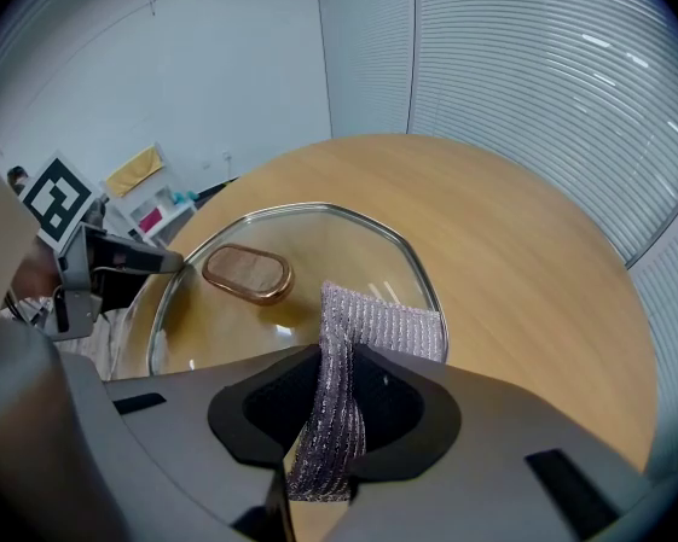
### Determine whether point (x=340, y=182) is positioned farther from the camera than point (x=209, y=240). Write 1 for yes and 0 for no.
1

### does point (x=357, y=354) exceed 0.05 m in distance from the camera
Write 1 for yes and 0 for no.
1

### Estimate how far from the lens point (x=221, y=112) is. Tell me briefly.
It's roughly 1.146 m from the lens.

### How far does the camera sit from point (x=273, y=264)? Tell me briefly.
It's roughly 0.114 m from the lens.

